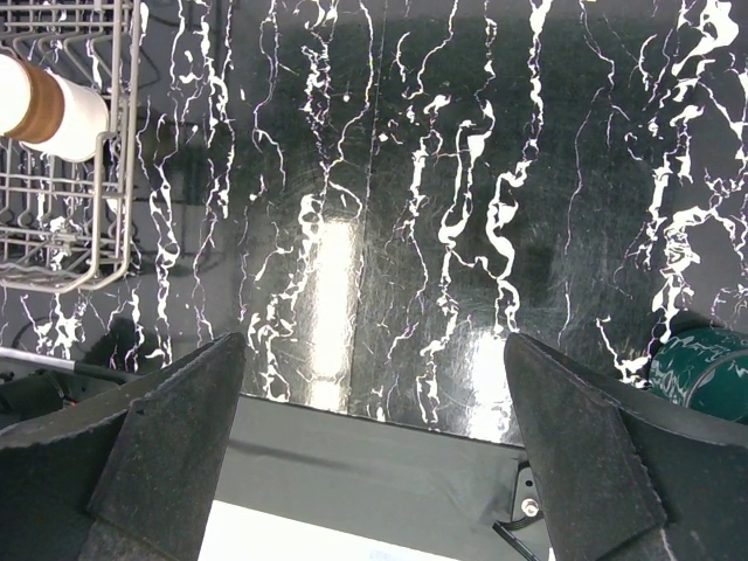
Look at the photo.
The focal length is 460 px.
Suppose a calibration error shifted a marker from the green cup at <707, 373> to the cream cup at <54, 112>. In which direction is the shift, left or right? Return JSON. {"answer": "left"}
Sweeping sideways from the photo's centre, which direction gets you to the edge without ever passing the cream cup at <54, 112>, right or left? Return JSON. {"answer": "right"}
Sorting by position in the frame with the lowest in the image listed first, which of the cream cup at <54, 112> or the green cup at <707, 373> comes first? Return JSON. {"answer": "the green cup"}
